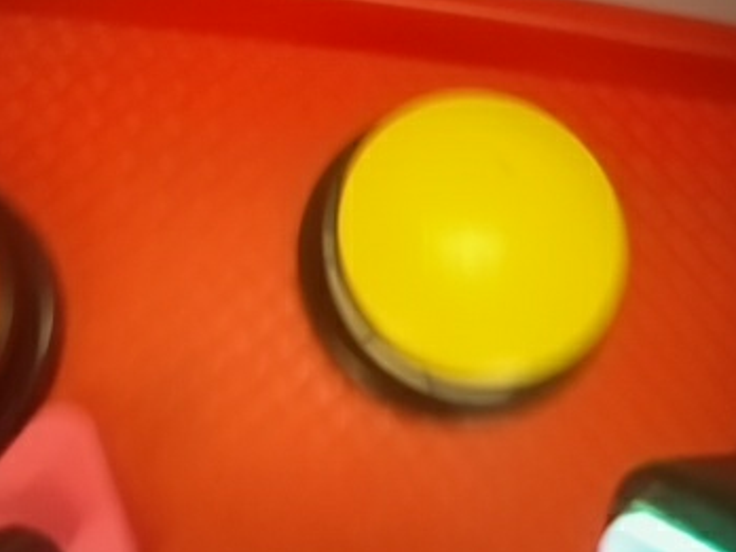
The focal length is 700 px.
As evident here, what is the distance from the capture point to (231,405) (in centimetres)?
18.7

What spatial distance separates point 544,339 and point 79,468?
11.7 centimetres

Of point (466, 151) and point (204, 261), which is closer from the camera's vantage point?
point (466, 151)

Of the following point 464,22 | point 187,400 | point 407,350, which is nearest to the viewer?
point 407,350

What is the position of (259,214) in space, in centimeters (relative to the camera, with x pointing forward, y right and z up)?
(20.0, -3.1, 1.8)

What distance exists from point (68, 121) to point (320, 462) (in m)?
0.121

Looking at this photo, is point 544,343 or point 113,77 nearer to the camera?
point 544,343

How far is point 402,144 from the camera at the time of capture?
17.0 centimetres

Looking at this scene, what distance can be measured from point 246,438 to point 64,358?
0.054 metres

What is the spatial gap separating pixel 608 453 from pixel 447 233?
84 mm

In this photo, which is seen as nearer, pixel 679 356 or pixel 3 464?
pixel 3 464

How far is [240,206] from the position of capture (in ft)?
0.655

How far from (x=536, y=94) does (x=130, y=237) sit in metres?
0.129

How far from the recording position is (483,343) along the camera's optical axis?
16.1 cm

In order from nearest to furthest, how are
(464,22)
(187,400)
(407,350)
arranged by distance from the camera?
(407,350) → (187,400) → (464,22)

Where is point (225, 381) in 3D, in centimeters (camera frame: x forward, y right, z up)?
(18.8, -3.9, -2.9)

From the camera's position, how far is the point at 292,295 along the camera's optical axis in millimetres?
196

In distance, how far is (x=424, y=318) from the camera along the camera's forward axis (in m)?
0.161

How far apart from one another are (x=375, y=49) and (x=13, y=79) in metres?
0.107

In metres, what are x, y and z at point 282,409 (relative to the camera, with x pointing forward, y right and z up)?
(0.188, -0.023, -0.036)

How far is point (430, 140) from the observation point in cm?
17.0

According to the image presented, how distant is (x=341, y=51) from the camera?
0.705 ft

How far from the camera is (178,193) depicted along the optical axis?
0.651ft
